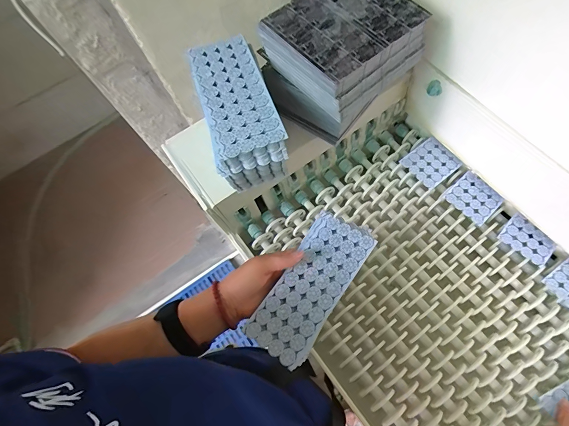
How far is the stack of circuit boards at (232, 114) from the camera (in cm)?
46.7
